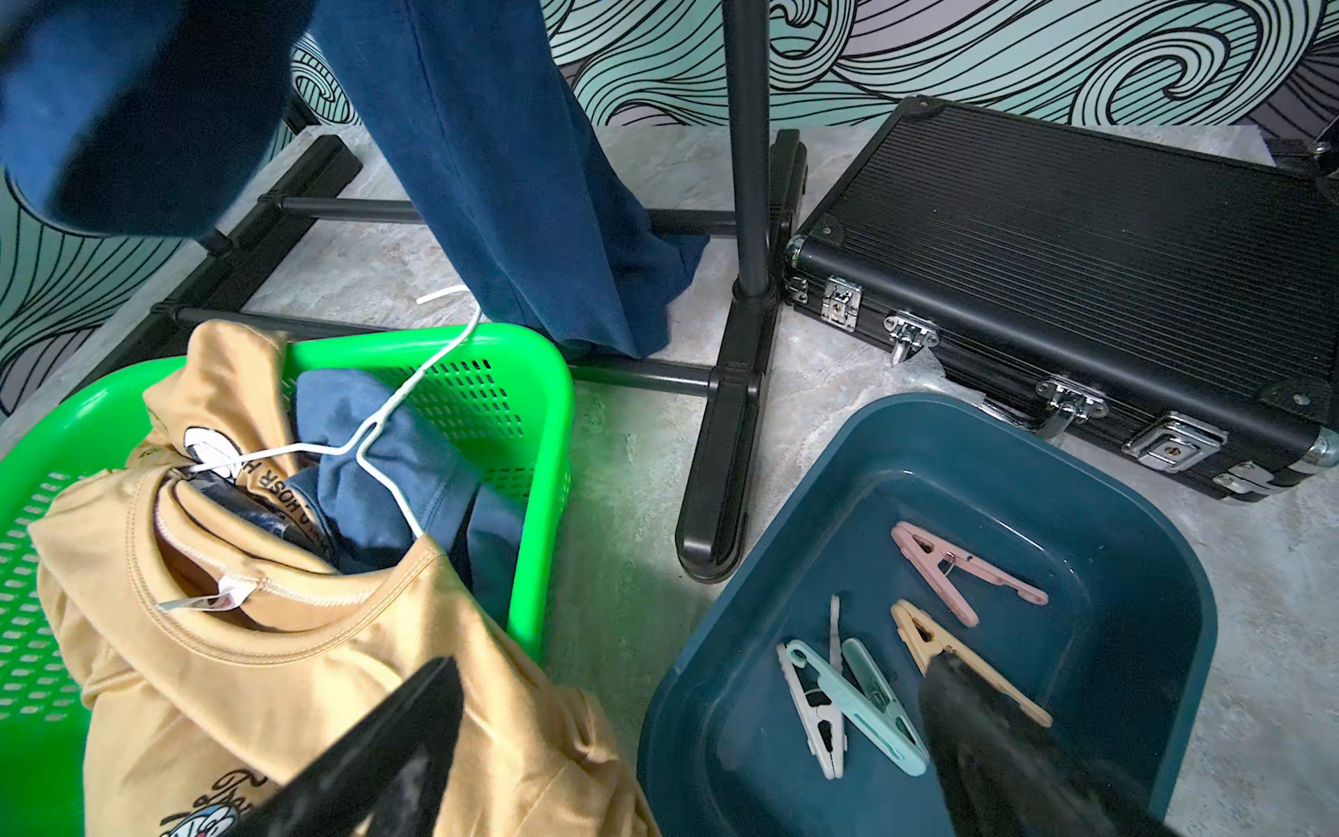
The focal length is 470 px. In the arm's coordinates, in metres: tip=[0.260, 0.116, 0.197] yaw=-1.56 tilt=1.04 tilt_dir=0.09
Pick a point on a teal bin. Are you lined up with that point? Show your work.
Teal bin: pixel (724, 653)
Going straight down, the gripper lands at: (729, 717)
Gap right in the image ≈ -0.001 m
Gap up in the image ≈ 0.027 m
Image right, in the arm's axes = (cos(yaw), sin(yaw)) = (cos(-1.56), sin(-1.56)) = (0.011, -1.000)
Image up, in the arm's axes = (-sin(yaw), cos(yaw)) = (1.000, 0.011)
Move = gap right × image right + gap up × image up = -0.001 × (0.011, -1.000) + 0.027 × (1.000, 0.011) = (0.027, 0.001) m
Target = tip + move = (0.260, 0.116) + (0.027, 0.001) = (0.287, 0.117) m
Distance to move = √(0.027² + 0.001²) = 0.027 m
Lined up (within 0.02 m)? 0.027 ≥ 0.02, so no
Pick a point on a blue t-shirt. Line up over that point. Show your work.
Blue t-shirt: pixel (391, 464)
Going straight down, the gripper lands at: (729, 717)
Gap right in the image ≈ -0.181 m
Gap up in the image ≈ 0.110 m
Image right, in the arm's axes = (cos(yaw), sin(yaw)) = (cos(-1.56), sin(-1.56)) = (0.011, -1.000)
Image up, in the arm's axes = (-sin(yaw), cos(yaw)) = (1.000, 0.011)
Move = gap right × image right + gap up × image up = -0.181 × (0.011, -1.000) + 0.110 × (1.000, 0.011) = (0.108, 0.182) m
Target = tip + move = (0.260, 0.116) + (0.108, 0.182) = (0.368, 0.298) m
Distance to move = √(0.108² + 0.182²) = 0.212 m
Lined up before moving (within 0.02 m)? 0.212 ≥ 0.02, so no
